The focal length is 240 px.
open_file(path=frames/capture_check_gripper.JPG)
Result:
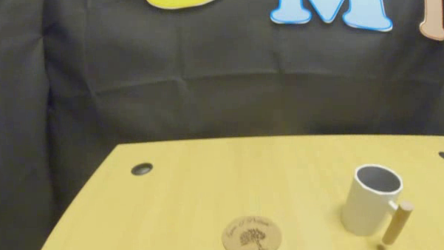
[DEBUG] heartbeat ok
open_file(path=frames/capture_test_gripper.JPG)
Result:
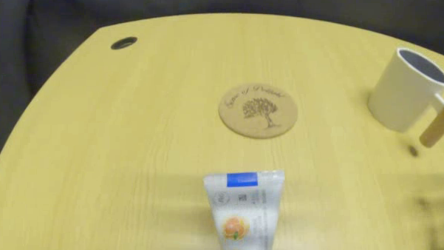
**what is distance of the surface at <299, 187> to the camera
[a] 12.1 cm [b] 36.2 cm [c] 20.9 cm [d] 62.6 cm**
[c]

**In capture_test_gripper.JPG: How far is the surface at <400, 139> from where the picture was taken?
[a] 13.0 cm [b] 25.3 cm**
[b]

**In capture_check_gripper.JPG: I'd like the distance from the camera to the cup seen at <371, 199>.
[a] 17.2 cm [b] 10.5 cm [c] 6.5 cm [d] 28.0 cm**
[d]

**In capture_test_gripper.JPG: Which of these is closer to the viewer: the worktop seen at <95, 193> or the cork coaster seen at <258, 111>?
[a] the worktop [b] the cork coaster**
[a]

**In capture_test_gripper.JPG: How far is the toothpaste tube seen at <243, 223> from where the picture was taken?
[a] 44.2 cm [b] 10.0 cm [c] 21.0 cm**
[b]

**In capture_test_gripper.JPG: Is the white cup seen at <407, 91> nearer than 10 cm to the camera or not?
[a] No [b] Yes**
[a]

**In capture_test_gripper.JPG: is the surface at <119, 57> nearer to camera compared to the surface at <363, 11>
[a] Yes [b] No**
[a]

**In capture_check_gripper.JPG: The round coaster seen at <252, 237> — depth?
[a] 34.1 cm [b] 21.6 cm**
[a]

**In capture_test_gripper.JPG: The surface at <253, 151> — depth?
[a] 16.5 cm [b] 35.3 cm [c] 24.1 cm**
[c]

